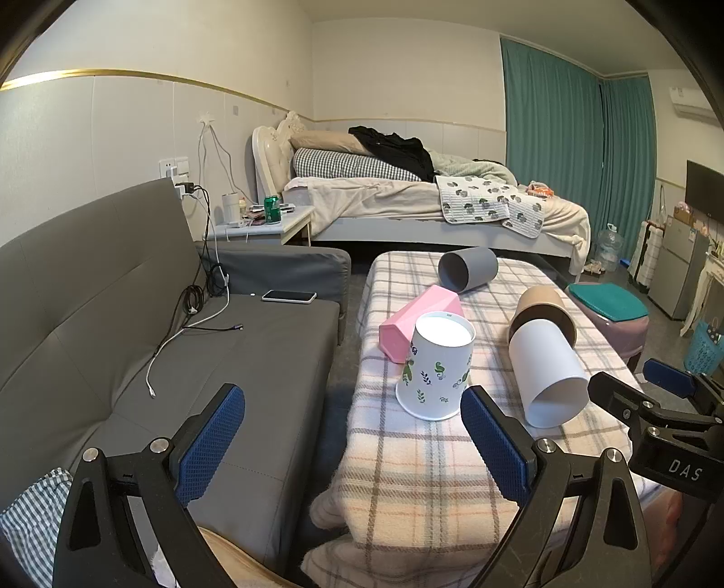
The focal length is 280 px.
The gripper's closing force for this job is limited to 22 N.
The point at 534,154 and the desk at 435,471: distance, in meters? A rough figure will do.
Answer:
3.5 meters
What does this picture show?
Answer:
A room with a grey sofa, a bed, and a table with a checked cloth holding several bins or cup-shaped containers, seen past dark gripper jaws with blue pads.
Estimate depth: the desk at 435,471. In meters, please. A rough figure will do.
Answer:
0.2 meters
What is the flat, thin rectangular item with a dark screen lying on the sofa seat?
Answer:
A mobile phone.
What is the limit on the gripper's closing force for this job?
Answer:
The gripper's closing force is limited to 22 N.
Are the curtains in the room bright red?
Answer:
No, the curtains are teal green.
